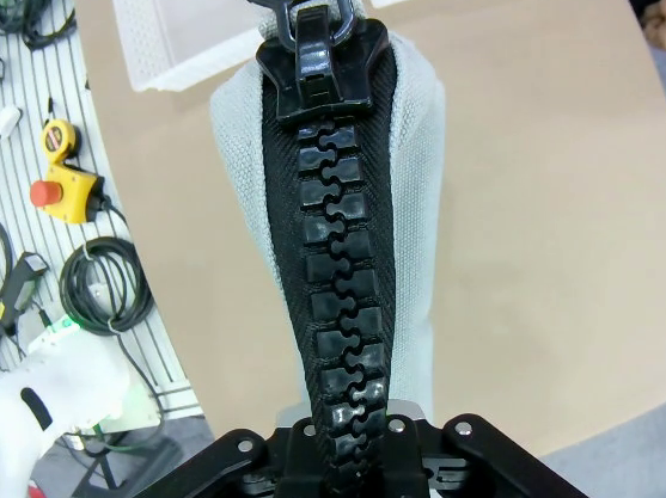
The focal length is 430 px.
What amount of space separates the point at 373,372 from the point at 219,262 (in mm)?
367

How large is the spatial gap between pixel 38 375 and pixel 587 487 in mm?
1833

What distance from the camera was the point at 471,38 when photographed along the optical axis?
1.204 feet

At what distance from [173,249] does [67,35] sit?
0.466m

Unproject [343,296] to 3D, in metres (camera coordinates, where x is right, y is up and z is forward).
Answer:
(0.002, -0.010, 0.087)

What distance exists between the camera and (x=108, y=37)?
0.416 meters

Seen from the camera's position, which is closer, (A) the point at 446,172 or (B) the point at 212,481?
(B) the point at 212,481

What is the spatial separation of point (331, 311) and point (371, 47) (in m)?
0.063

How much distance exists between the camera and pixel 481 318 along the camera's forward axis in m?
0.406

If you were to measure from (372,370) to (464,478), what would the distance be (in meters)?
0.040

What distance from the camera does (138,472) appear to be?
4.874ft

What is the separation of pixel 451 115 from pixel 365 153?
32.5cm

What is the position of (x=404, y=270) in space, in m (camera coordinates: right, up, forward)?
(0.018, -0.005, 0.110)

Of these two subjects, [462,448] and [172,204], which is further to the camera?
[172,204]

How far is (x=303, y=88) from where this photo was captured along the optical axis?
0.090m

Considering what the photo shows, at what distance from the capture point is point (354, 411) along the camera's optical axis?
88mm

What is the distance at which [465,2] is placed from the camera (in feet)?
1.188

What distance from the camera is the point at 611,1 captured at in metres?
0.335

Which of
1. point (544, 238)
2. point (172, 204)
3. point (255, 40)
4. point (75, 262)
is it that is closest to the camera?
point (255, 40)

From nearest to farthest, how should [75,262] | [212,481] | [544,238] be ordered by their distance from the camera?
[212,481], [544,238], [75,262]

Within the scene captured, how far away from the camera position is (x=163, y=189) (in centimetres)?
43.1

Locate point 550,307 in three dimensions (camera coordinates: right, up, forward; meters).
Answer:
(0.217, -0.058, 0.394)

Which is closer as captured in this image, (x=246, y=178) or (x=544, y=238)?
(x=246, y=178)
